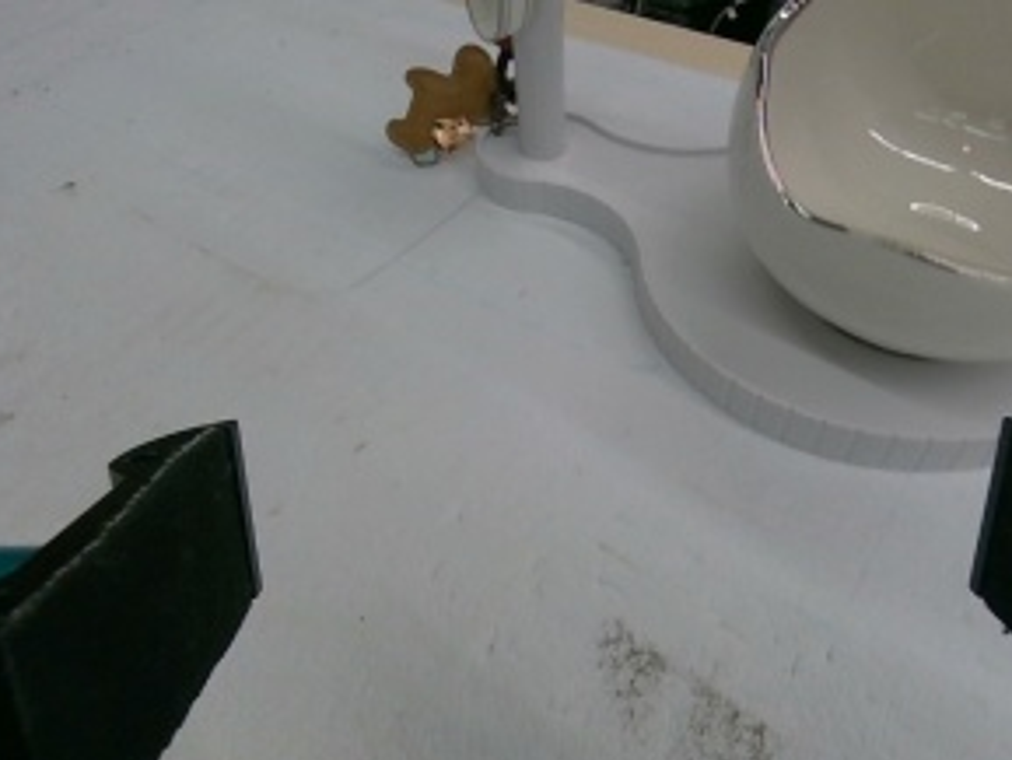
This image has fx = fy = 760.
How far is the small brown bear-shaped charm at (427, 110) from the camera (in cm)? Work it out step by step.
True size ≈ 5.7 cm
Opposite edges: (389, 138), (495, 63)
Size in pixels = √((495 - 389)² + (138 - 63)²) = 130 px
Distance from the camera = focal length × true size / size in pixels = 760 × 5.7 / 130 = 33.3 cm
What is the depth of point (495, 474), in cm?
23.5
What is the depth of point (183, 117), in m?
0.38
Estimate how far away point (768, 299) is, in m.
0.26
